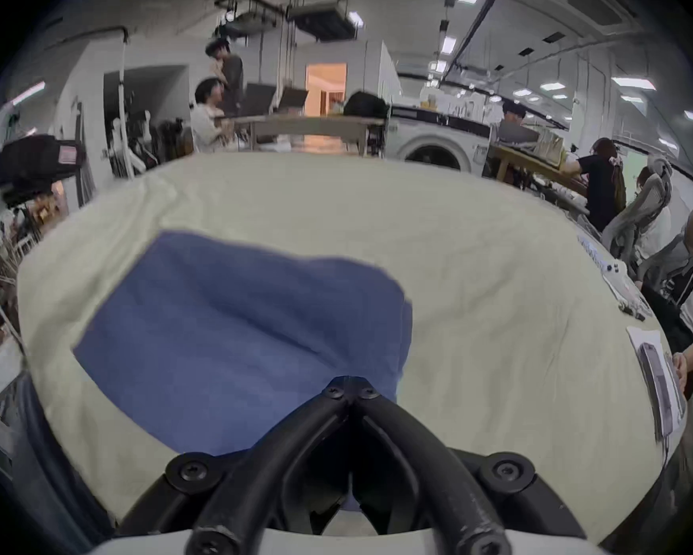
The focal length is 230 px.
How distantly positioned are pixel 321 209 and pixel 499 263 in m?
0.25

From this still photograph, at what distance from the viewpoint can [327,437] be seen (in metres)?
0.07

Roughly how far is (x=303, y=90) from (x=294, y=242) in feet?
5.52

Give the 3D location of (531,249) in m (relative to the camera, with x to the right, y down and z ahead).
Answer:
(0.305, -0.047, 0.289)

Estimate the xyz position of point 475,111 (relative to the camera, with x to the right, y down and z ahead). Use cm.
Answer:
(80.9, -105.0, 102.4)

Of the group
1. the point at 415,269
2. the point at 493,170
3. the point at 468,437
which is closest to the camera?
the point at 468,437

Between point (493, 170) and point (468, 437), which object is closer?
point (468, 437)

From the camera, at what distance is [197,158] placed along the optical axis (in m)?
0.66

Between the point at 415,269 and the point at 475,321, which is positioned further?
the point at 415,269

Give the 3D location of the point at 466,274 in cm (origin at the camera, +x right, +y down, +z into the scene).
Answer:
(12.6, -0.4, 21.6)

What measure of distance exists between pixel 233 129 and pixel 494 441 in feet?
6.78

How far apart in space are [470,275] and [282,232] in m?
0.21

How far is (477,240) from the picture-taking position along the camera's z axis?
0.28 metres

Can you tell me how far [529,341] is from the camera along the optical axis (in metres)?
0.15

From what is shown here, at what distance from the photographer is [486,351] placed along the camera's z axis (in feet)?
0.48

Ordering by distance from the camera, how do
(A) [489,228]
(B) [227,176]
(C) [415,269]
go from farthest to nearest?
(B) [227,176] > (A) [489,228] > (C) [415,269]

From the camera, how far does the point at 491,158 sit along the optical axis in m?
1.02

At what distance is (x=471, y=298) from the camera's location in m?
0.19

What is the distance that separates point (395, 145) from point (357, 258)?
1.18 metres

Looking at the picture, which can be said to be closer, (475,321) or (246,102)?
(475,321)

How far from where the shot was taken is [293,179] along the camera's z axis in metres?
0.41

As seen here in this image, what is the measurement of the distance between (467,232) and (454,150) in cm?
107.0

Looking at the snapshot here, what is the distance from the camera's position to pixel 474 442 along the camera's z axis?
9.7cm
